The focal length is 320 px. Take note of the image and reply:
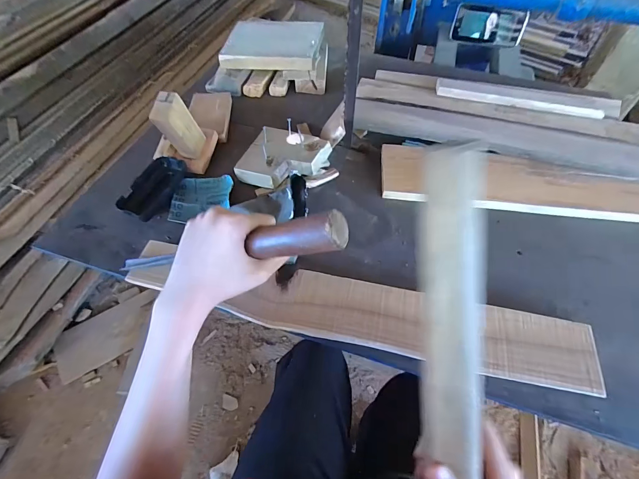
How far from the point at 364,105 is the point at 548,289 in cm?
38.1

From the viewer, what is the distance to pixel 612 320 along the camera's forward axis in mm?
367

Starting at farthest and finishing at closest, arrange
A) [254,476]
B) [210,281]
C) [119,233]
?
[254,476]
[119,233]
[210,281]

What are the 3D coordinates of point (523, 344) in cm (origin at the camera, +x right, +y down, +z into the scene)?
(21.7, 11.2, 34.3)

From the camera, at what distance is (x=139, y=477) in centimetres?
27.5

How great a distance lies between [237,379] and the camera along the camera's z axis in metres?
1.015

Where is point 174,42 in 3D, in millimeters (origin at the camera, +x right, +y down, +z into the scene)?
(-674, -918, 1492)

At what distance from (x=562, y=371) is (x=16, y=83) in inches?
60.79

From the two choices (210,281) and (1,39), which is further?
(1,39)

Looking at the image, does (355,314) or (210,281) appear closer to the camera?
(210,281)

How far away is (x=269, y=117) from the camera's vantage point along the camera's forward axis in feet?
1.894

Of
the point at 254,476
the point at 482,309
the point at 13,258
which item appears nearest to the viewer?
the point at 482,309

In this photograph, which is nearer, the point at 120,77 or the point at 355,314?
the point at 355,314

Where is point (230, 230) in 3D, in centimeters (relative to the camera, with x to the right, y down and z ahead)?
(-7.3, -0.7, 26.3)

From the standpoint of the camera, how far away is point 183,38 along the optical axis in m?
1.547

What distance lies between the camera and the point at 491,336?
1.137 feet

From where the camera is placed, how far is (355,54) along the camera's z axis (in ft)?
1.318

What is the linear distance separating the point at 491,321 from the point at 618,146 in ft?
1.127

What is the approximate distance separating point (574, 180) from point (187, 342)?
0.558 meters

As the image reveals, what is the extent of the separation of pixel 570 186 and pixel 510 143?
10.4cm

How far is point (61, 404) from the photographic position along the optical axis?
3.231 ft

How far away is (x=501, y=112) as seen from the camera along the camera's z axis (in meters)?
0.555

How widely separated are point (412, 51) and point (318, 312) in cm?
84.6
